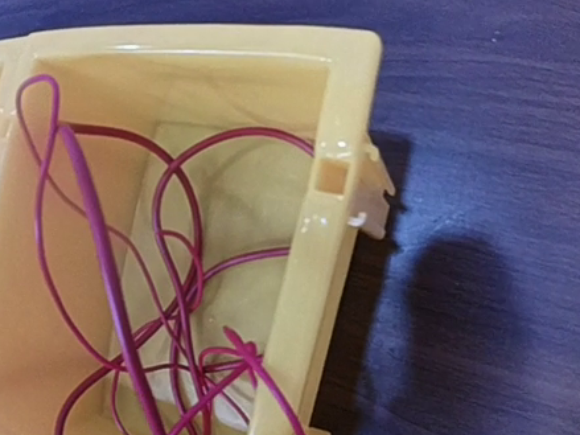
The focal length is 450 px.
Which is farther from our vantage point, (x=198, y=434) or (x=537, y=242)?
(x=198, y=434)

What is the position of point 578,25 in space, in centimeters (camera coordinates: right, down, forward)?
(11.9, -8.2, 14.9)

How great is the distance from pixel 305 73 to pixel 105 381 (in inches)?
6.62

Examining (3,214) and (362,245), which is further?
(362,245)

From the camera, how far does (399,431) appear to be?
0.153 m

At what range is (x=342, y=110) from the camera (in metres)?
0.094

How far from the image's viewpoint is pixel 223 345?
17.6 cm

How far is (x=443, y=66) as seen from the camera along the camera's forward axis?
165 millimetres

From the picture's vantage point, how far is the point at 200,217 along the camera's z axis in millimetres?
185

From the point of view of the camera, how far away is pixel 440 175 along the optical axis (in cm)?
16.1

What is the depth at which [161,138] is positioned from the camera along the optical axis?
19.5 cm

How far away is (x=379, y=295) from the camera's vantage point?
6.39 inches

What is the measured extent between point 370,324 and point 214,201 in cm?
8.0

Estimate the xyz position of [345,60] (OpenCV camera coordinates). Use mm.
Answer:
(12, -35, 95)

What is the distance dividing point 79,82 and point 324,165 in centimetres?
10.0

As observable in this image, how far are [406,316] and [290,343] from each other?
79 mm

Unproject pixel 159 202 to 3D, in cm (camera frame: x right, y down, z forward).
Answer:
(-5.7, -0.7, 19.0)

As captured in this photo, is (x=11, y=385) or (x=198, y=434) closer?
(x=11, y=385)

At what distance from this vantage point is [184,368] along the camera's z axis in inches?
6.98

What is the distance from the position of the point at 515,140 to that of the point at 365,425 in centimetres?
12.3

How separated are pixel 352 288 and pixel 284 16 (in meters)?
0.122
